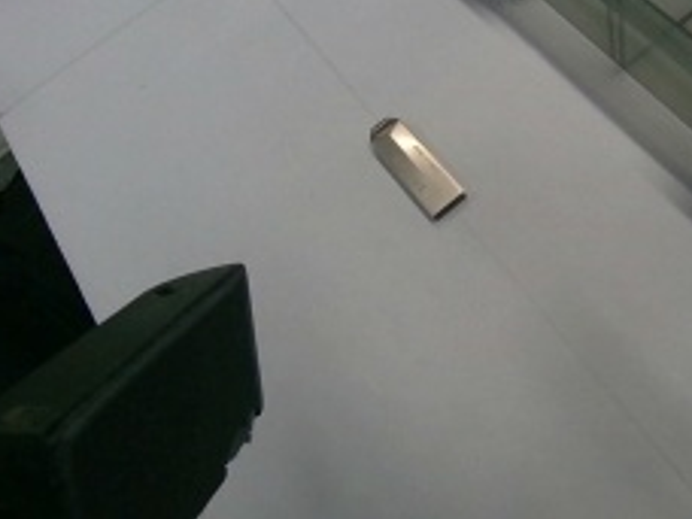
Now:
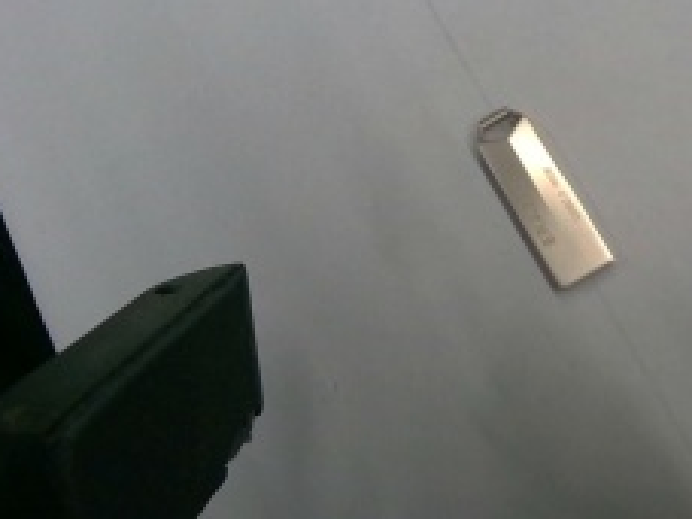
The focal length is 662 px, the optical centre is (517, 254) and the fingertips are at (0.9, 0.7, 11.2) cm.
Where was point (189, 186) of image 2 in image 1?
[190, 210]
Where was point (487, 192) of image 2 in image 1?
[382, 172]
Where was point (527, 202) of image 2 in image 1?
[404, 169]
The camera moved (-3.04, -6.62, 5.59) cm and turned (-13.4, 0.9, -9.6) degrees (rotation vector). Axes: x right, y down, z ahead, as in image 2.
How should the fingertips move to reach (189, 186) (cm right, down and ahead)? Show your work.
Match in image 1: (190, 210)
Lens distortion: small
Corrected for the turn = (190, 210) rotated by (13.4, -0.9, 9.6) degrees = (185, -11)
Disparity in y = -11 - 186 = -197 px
Pixels from centre = -11 - 254 = -265 px
Depth = (focal length * move down - pixels from centre * move ahead) / disparity = (662 * (-6.62) - (-265) * 5.59) / (-197) = (-4382.44 - (-1481.35)) / (-197) = -2901.09 / (-197) = 14.7 cm
Right of the camera = (x - centre x) * depth / focal length = (189 - 517) * 14.7 / 662 = -7.3 cm
Down from the camera = (y - centre y) * depth / focal length = (186 - 254) * 14.7 / 662 = -1.5 cm
From the fingertips = (right, down, depth) - fingertips = (-7.3, -1.5, 14.7) - (0.9, 0.7, 11.2) = (-8.2, -2.2, 3.5) cm
Between the fingers? no
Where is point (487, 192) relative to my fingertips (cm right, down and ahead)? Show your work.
Match in image 1: (382, 172)
Lens distortion: small
Corrected for the turn = (382, 172) rotated by (13.4, -0.9, 9.6) degrees = (392, -17)
Disparity in y = -17 - 192 = -209 px
Pixels from centre = -17 - 254 = -271 px
Depth = (focal length * move down - pixels from centre * move ahead) / disparity = (662 * (-6.62) - (-271) * 5.59) / (-209) = (-4382.44 - (-1514.89)) / (-209) = -2867.55 / (-209) = 13.7 cm
Right of the camera = (x - centre x) * depth / focal length = (487 - 517) * 13.7 / 662 = -0.6 cm
Down from the camera = (y - centre y) * depth / focal length = (192 - 254) * 13.7 / 662 = -1.3 cm
From the fingertips = (right, down, depth) - fingertips = (-0.6, -1.3, 13.7) - (0.9, 0.7, 11.2) = (-1.5, -2.0, 2.5) cm
Between the fingers? no
